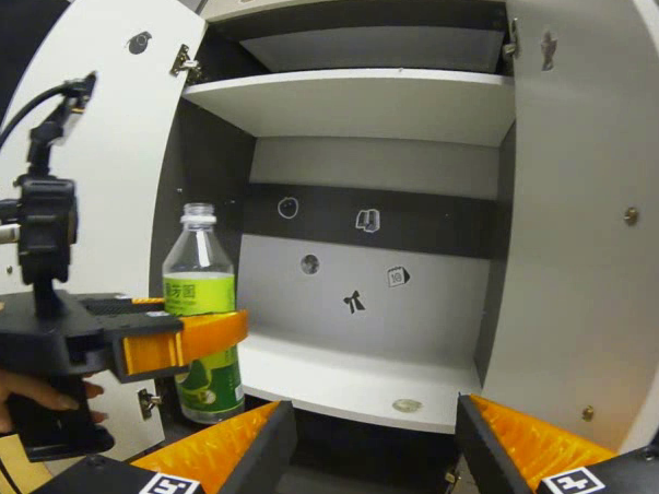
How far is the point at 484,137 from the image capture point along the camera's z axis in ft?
1.628

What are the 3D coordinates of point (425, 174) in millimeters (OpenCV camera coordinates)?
(160, -139, 559)

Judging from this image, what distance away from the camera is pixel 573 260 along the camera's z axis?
0.155m

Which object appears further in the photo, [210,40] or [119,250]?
[210,40]

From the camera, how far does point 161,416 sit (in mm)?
468

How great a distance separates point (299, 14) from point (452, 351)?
674 mm

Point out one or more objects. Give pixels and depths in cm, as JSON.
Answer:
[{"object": "cabinet floor", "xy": [345, 380], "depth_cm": 43.6}, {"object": "bottle", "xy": [201, 304], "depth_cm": 22.1}, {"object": "white shelf", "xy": [366, 101], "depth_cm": 43.6}]

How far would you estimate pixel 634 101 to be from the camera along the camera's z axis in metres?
0.088

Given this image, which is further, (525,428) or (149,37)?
(149,37)

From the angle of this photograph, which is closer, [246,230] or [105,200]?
[105,200]

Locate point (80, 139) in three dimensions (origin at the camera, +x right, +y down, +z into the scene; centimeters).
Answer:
(-28.9, -13.6, 30.4)

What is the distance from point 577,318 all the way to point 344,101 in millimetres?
422

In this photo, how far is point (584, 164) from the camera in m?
0.147

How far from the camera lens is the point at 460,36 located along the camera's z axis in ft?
1.427

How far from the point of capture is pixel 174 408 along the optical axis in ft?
1.648

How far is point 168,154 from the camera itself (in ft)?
1.481

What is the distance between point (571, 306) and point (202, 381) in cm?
23.9

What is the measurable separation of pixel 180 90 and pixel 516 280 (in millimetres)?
511
